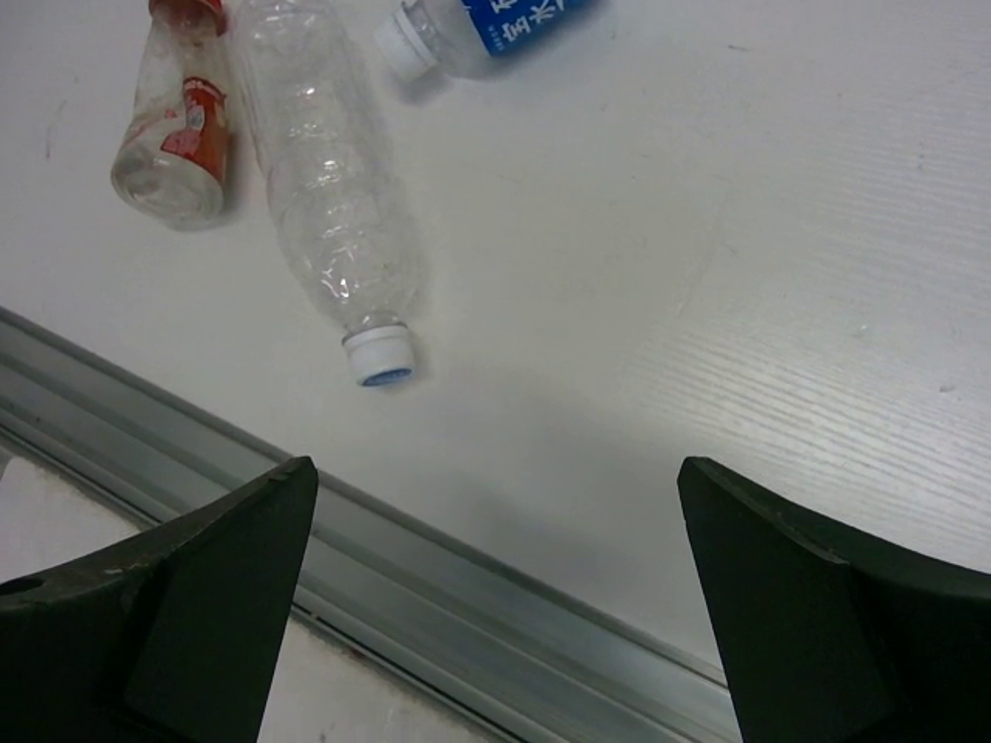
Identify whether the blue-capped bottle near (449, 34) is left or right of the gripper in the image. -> Left.
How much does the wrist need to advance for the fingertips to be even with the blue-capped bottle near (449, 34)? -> 252 millimeters.
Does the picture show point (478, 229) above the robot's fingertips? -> Yes.
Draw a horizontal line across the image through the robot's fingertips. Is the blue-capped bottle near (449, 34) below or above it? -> Above.
